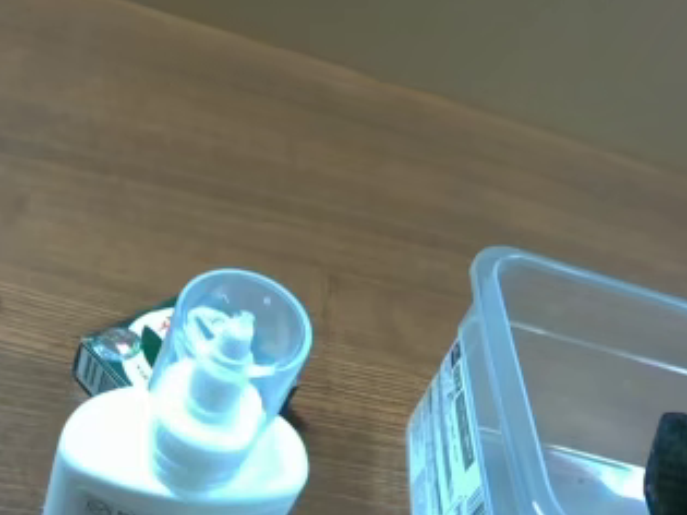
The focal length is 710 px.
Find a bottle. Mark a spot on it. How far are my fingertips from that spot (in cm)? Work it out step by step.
Where the fingertips would meet: pixel (306, 448), depth ≈ 9.5 cm
Bottle: pixel (182, 465), depth ≈ 15.2 cm
Forward = object depth - fingertip depth = 15.2 - 9.5 = 5.7 cm
Right of the fingertips ≈ -2.7 cm
Down from the fingertips ≈ 2.4 cm
Distance = √(forward² + right² + down²) = √(5.7² + (-2.7)² + 2.4²) = 6.7 cm
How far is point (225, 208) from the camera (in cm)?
40.9
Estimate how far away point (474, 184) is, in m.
0.533
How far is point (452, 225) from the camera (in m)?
0.477
